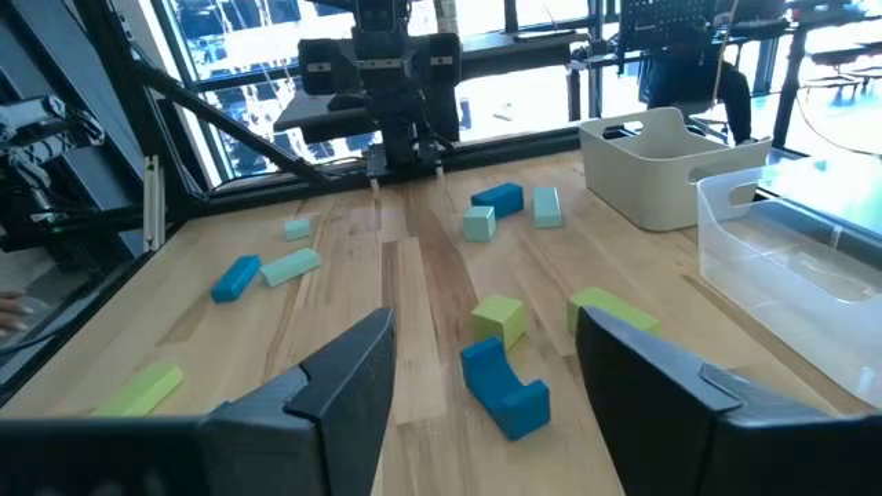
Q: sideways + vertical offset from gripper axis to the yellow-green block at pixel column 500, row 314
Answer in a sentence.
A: The alignment correction needed for the yellow-green block at pixel column 500, row 314 in the end effector's frame is 0.028m right and 0.107m down.
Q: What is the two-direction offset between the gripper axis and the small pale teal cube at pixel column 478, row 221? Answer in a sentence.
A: In the end effector's frame, pointing the fingers straight at the small pale teal cube at pixel column 478, row 221 calls for a shift of 0.023m right and 0.092m down.
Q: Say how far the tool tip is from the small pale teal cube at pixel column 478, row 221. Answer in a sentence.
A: Right now, the small pale teal cube at pixel column 478, row 221 is 0.399m from the gripper tips.
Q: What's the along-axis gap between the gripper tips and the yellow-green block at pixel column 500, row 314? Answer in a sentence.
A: The along-axis distance from the fingertips to the yellow-green block at pixel column 500, row 314 works out to 0.199m.
